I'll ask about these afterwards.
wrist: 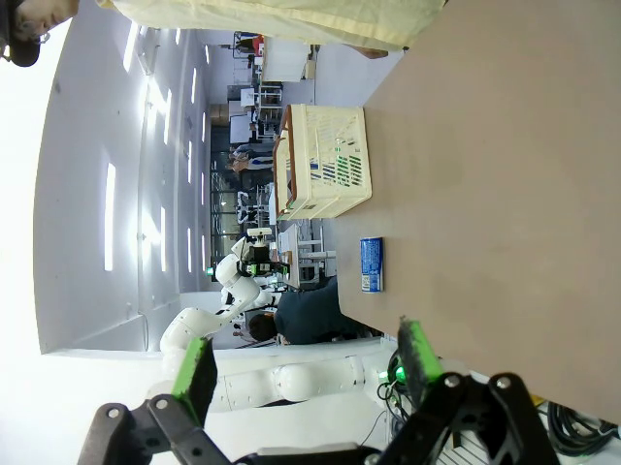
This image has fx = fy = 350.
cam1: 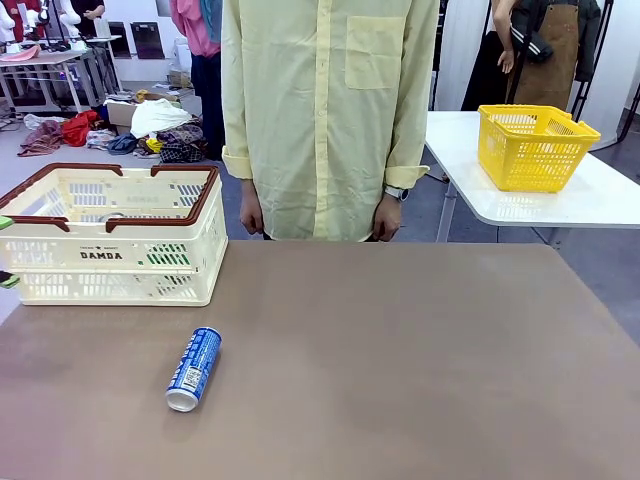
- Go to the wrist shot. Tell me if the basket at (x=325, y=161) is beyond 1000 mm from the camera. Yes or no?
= No.
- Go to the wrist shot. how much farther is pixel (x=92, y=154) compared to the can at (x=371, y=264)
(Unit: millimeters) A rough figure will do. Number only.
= 1770
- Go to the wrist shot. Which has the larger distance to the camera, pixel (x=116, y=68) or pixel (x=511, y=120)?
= pixel (x=116, y=68)
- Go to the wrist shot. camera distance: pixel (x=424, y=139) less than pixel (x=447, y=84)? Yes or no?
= No.
